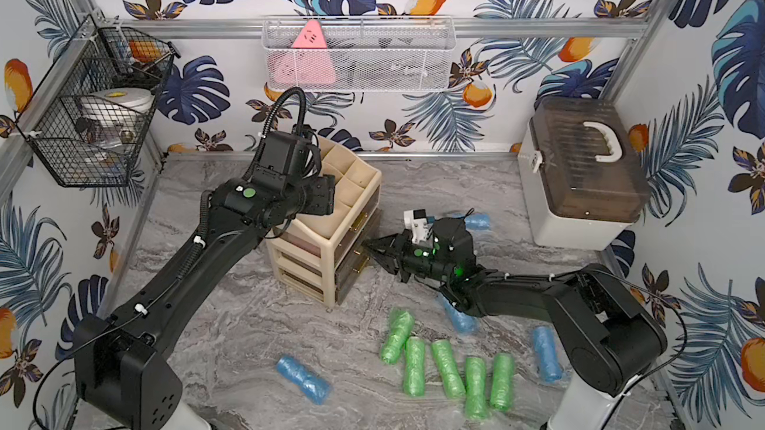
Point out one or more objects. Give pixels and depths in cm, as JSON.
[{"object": "black wire basket", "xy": [87, 125], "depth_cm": 95.8}, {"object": "white wire shelf basket", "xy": [345, 54], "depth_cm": 104.5}, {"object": "white bowl in basket", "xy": [119, 107], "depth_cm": 80.8}, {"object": "brown lidded storage box", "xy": [582, 165], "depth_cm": 100.6}, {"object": "pink triangle sponge", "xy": [305, 64], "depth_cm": 89.1}]
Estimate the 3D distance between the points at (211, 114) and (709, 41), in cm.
110.3
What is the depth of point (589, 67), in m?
1.063
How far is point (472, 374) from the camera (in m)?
0.841
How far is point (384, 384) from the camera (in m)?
0.853
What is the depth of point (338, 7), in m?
0.941
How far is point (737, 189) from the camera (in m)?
0.742
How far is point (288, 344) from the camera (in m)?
0.903
